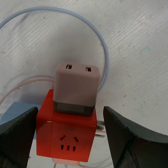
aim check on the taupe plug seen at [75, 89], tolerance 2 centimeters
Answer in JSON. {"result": false}
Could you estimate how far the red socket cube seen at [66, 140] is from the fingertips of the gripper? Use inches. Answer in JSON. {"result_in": 1.3}
